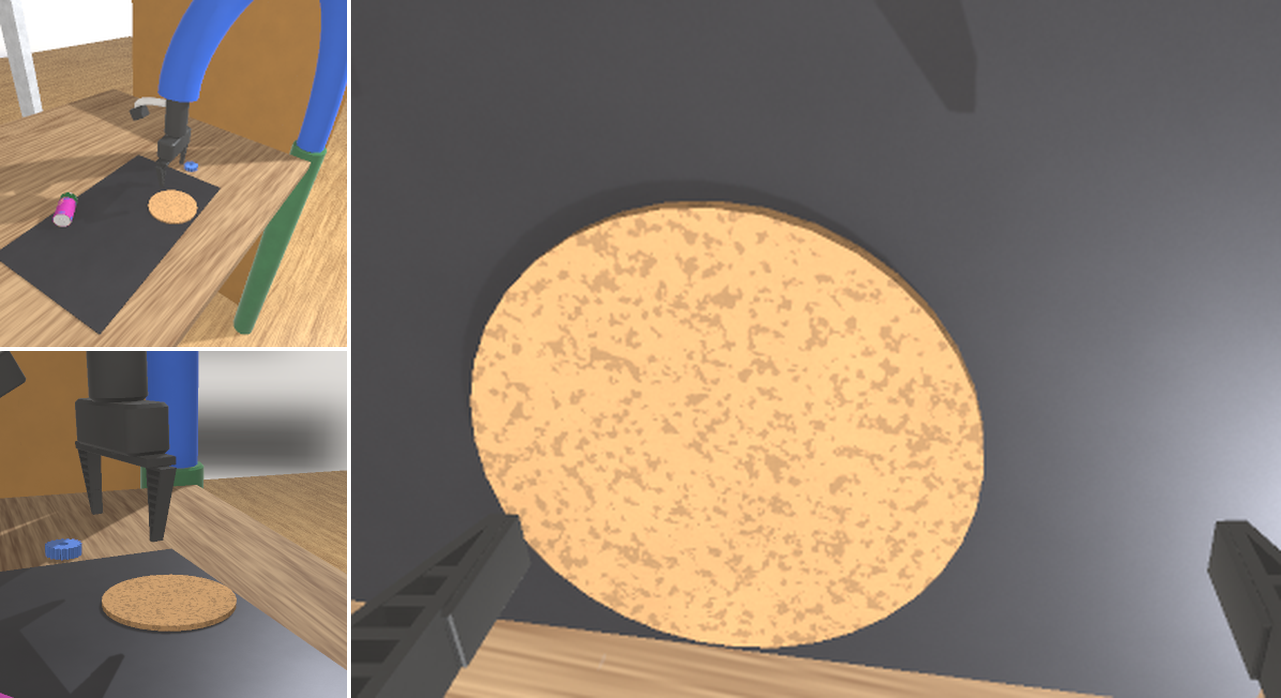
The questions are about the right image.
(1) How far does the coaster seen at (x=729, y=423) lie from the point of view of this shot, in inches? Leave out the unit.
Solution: 7.1
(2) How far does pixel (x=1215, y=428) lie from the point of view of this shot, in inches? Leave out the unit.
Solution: 6.6
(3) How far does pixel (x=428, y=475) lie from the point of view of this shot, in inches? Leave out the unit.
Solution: 7.9
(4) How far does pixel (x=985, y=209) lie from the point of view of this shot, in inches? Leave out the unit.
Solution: 6.2
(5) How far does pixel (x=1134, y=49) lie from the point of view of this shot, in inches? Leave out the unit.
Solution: 5.6
